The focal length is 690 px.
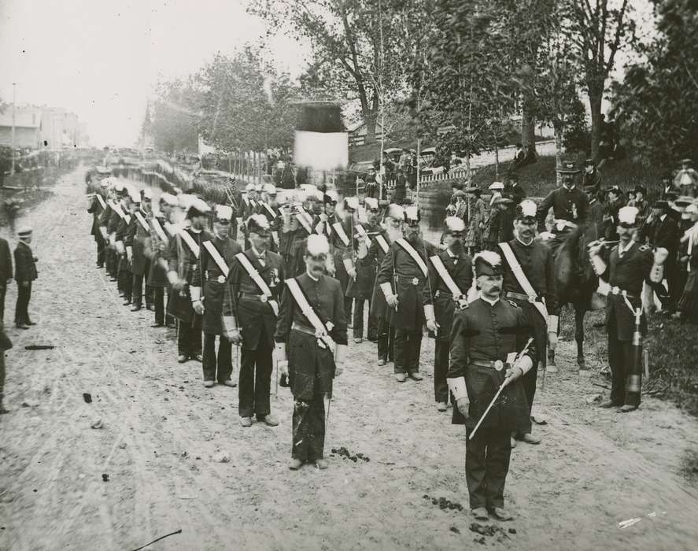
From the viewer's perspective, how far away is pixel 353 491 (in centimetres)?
515

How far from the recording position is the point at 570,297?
8.56 meters

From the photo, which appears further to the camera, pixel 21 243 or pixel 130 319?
pixel 130 319

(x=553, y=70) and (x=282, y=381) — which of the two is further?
(x=553, y=70)

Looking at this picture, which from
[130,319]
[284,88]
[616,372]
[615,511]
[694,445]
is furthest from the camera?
[284,88]

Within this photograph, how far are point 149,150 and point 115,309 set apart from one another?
5.88 m

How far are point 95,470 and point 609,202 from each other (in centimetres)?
877

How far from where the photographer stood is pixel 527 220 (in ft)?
21.3

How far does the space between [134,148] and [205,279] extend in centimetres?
505

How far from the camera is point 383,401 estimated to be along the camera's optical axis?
7340 millimetres

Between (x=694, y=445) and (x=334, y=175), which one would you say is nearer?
(x=694, y=445)

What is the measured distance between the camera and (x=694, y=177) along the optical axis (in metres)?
7.43

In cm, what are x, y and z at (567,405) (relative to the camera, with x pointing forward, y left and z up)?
(717, -227, -135)

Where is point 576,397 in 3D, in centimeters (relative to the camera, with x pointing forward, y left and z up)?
(741, -244, -131)

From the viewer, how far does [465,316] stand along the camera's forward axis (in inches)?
187

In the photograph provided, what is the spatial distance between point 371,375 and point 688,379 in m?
3.49

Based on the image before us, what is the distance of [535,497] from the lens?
5.06 m

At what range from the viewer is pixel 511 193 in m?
13.8

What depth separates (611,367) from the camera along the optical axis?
23.0ft

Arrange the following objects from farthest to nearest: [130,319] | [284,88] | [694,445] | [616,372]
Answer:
[284,88] → [130,319] → [616,372] → [694,445]

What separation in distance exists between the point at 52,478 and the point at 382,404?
11.0 feet

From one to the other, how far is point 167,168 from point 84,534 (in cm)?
1696

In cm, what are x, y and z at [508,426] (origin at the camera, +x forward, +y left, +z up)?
(470, -108, -102)
